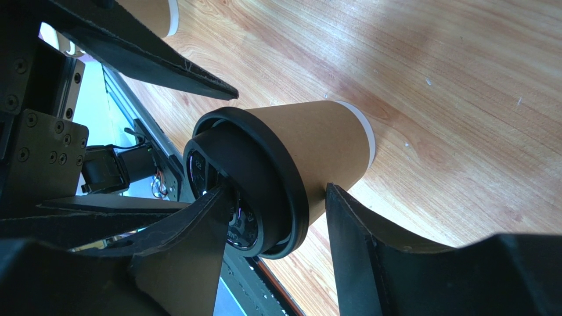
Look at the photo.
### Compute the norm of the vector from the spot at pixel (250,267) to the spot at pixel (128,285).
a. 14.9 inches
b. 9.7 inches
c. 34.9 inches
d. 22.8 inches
a

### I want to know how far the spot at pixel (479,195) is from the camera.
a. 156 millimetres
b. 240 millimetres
a

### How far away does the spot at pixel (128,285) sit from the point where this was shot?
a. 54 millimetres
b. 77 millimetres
a

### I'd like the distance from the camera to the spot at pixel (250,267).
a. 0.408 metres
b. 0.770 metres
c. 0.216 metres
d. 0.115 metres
a

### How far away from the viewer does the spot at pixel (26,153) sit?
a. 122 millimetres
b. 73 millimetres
a

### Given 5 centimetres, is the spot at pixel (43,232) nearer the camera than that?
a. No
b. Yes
a

